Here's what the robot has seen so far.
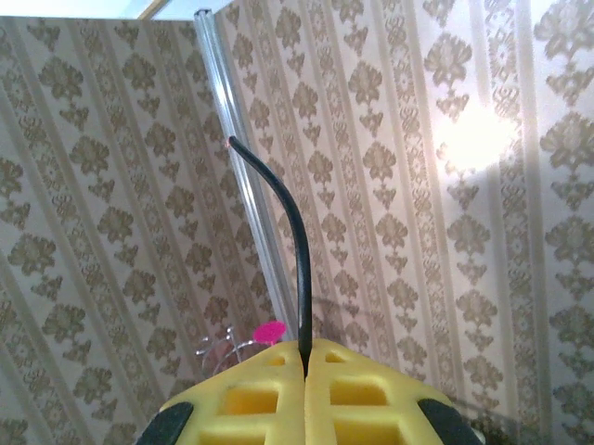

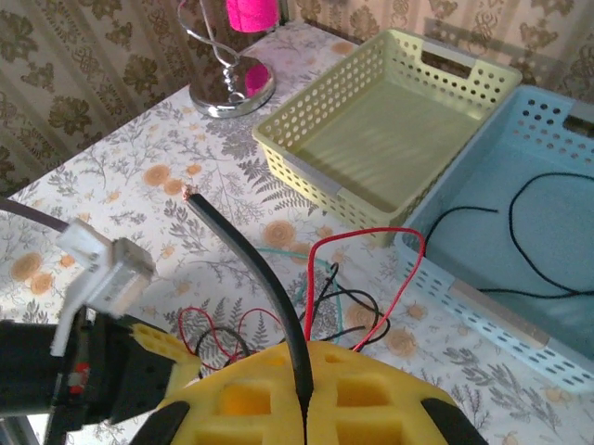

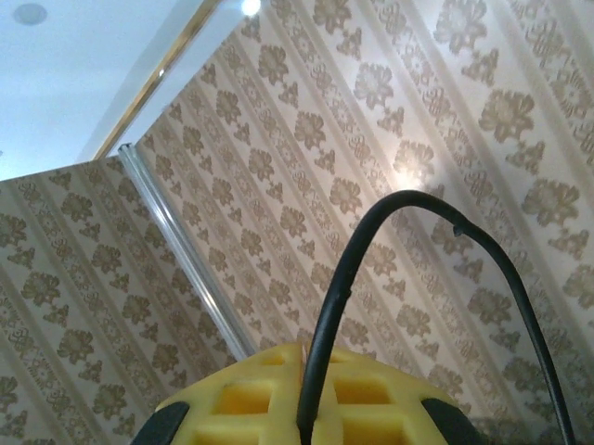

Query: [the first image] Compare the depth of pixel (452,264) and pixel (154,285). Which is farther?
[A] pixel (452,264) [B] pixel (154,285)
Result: [B] pixel (154,285)
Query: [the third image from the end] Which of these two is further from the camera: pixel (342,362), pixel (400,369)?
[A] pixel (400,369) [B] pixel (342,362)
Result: [A] pixel (400,369)
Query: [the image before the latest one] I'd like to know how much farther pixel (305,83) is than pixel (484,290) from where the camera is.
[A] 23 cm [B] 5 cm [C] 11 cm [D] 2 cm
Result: [A] 23 cm
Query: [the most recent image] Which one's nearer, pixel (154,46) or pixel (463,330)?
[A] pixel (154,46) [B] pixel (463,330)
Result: [B] pixel (463,330)
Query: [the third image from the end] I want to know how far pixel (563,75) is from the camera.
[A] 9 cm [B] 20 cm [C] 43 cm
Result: [C] 43 cm
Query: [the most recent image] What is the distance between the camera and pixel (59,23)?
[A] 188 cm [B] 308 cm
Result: [A] 188 cm
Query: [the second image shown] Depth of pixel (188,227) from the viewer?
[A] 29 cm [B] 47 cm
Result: [B] 47 cm
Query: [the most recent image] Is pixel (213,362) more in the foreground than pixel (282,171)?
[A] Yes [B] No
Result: [B] No
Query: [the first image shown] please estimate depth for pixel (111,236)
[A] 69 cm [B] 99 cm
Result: [A] 69 cm
